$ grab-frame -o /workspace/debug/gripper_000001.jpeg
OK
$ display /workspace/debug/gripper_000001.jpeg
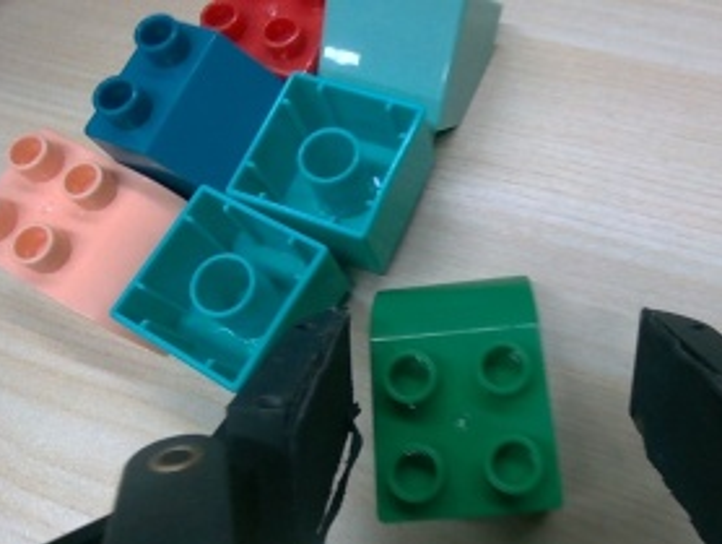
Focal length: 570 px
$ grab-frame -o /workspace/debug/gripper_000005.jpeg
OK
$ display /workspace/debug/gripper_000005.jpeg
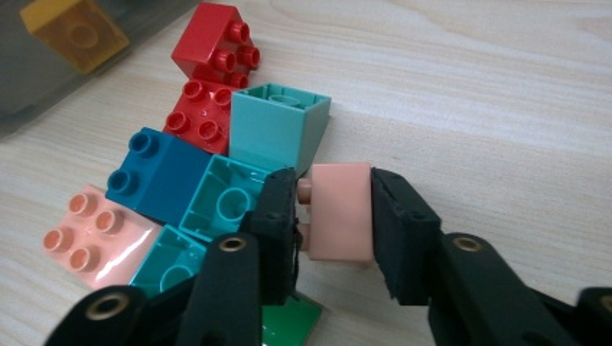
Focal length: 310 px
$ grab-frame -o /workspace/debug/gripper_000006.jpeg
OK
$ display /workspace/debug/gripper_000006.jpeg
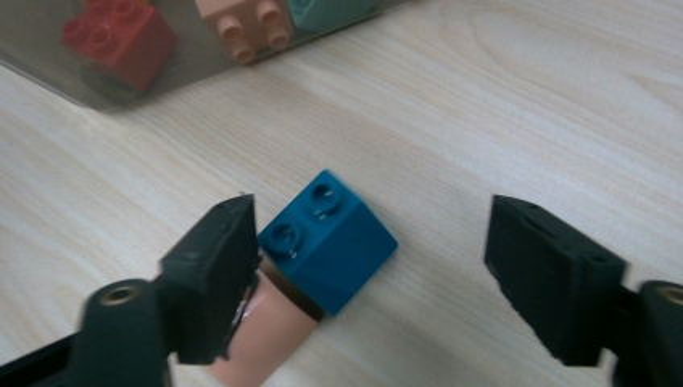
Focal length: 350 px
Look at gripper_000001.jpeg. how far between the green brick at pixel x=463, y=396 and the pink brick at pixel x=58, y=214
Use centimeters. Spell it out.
Ten centimetres
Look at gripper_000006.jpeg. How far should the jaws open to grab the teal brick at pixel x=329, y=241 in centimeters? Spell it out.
Three centimetres
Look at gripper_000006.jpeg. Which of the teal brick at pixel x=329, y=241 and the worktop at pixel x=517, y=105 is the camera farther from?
The worktop
